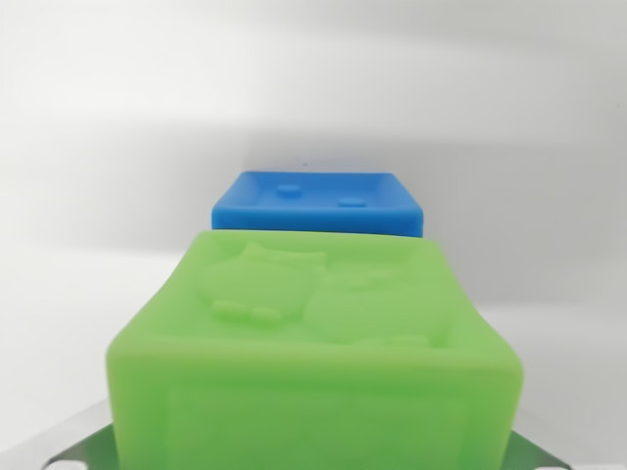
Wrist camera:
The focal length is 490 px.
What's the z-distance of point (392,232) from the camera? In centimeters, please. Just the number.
12.3
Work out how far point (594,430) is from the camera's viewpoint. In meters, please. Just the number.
0.201
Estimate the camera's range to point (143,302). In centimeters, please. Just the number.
18.7
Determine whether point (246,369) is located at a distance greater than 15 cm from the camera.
No.
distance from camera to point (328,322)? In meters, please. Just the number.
0.077
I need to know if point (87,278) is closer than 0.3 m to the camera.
Yes.
